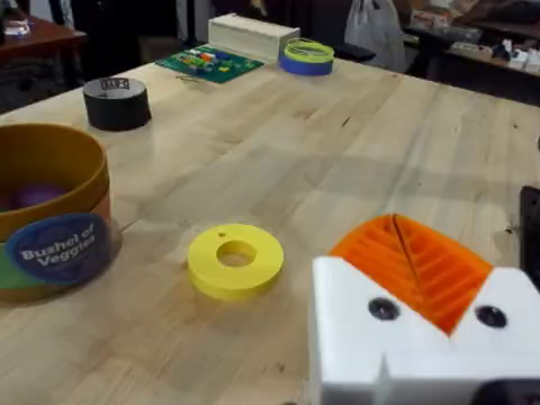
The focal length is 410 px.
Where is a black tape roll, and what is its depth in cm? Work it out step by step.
Location: (117, 104)
Edge pixels: (86, 108), (148, 98)
Size in pixels = sqrt((148 - 86)**2 + (108 - 98)**2) = 63 px
Real size ~ 8.5 cm
Depth = focal length * real size / size in pixels = 410 * 8.5 / 63 = 55.3 cm
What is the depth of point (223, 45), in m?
0.994
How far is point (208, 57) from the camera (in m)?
0.880
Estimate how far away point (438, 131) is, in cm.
70.7
